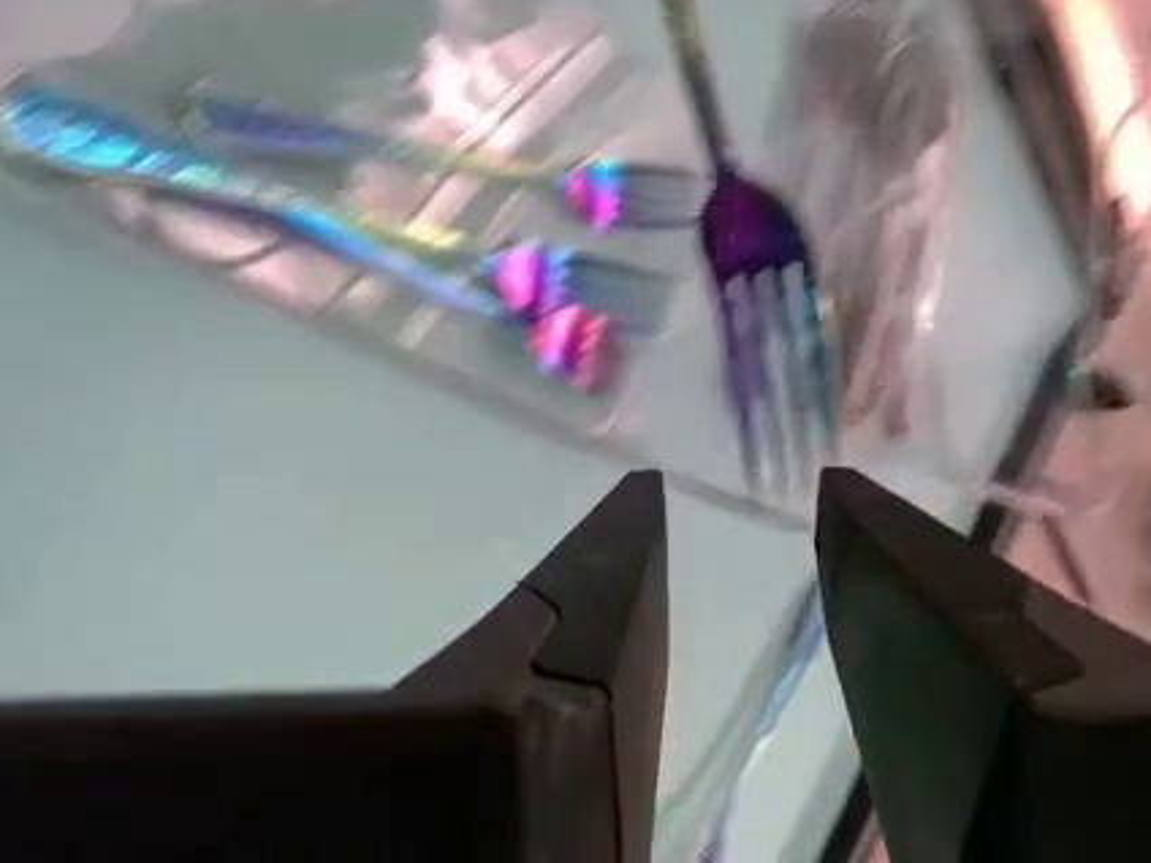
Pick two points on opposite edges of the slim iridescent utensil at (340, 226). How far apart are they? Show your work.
Physical span ≈ 19.9 cm
Edge pixels: (9, 89), (614, 339)
Span in pixels = √((614 - 9)² + (339 - 89)²) = 655 px
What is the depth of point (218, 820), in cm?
3.7
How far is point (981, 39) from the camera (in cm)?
51.2
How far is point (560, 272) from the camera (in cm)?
32.5
